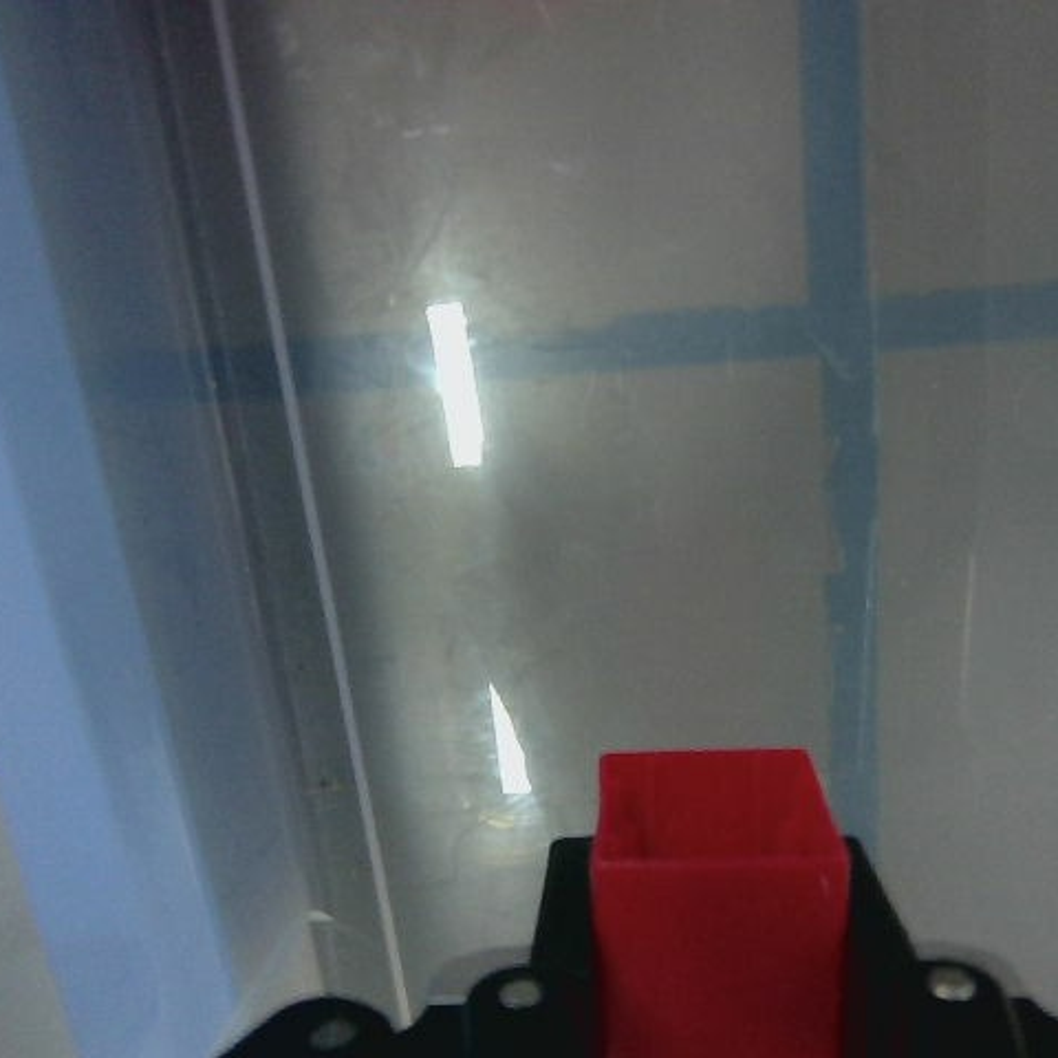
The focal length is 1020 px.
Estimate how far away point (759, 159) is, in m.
0.174
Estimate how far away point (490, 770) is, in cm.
20.9
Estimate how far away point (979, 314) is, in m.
0.181
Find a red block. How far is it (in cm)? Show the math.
Location: (768, 887)
Opposite edges: (594, 903), (847, 903)
Apparent size = 847 - 594 = 253 px
Actual size ≈ 3.0 cm
Distance = focal length · actual size / apparent size = 1020 · 3.0 / 253 = 12.1 cm
